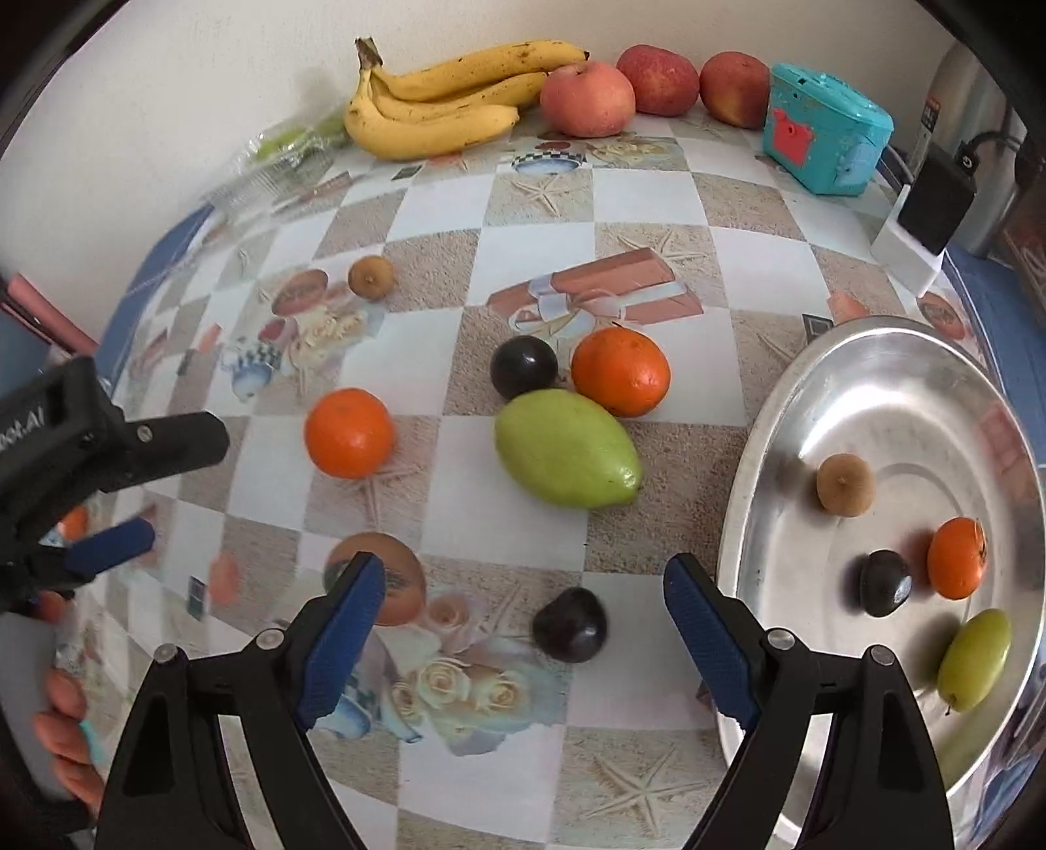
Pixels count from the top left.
Which way along the image's horizontal axis does the steel plate at [790, 565] need to go to meet the green fruit at [564, 450]? Reply with left or right. left
Horizontally in the photo, is the path from the green fruit at [564, 450] to the brown fruit at [844, 476] to the right or to the left? right
Is the width of the green fruit at [564, 450] smaller than 6cm? Yes.
